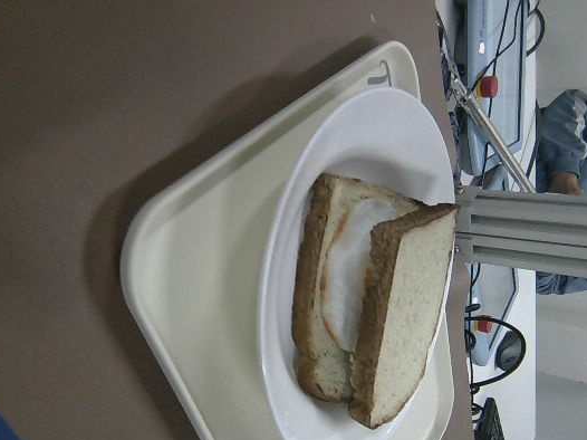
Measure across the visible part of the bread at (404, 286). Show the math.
Actual span ≈ 14.0 cm
Endpoints: (384, 422), (416, 212)
Span in the image = √((416 - 384)² + (422 - 212)²) = 212 px
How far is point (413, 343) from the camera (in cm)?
34.9
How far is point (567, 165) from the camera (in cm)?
136.1
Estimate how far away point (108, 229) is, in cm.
20.3
